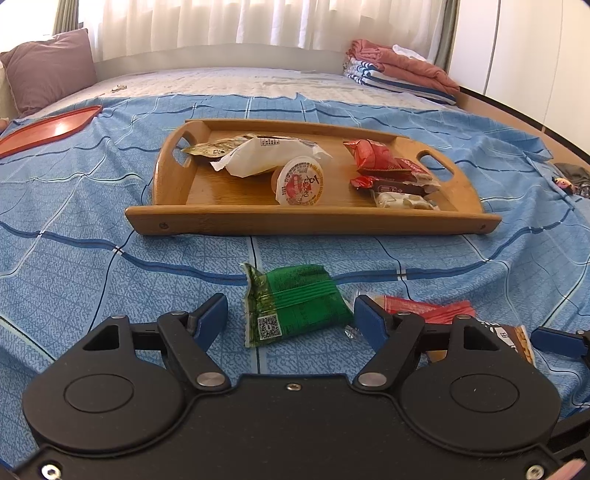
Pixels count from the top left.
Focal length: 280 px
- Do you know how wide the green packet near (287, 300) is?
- 39 mm
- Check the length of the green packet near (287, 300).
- 55 mm
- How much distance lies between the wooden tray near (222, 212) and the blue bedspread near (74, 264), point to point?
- 125 mm
